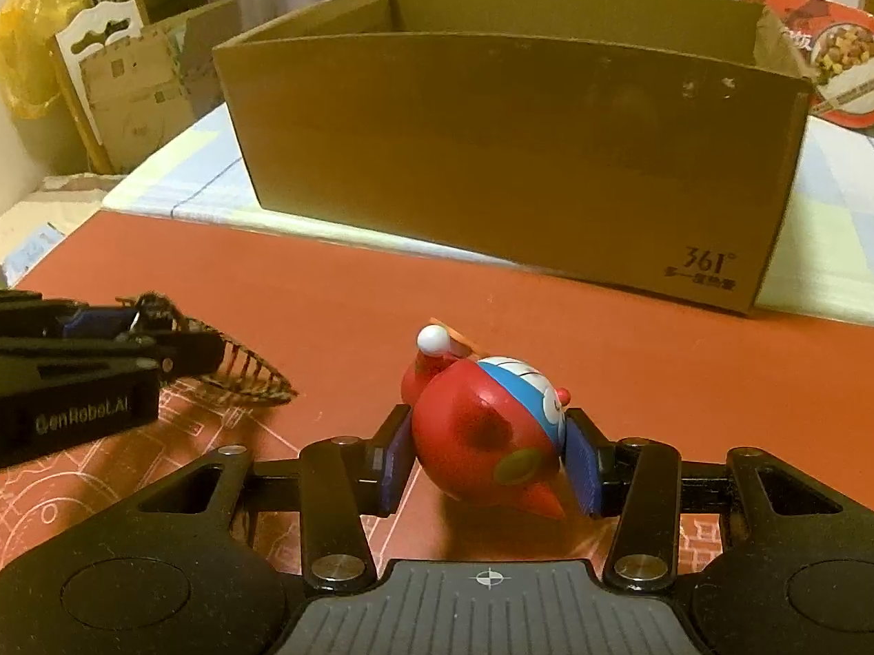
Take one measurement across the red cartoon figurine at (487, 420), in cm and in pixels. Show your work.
Real span: about 3.8 cm
Edge pixels: (473, 504), (498, 356)
Apparent span = sqrt((498 - 473)^2 + (504 - 356)^2) = 150 px
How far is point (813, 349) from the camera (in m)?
0.23
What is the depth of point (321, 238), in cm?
31.9
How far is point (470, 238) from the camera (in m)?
0.29
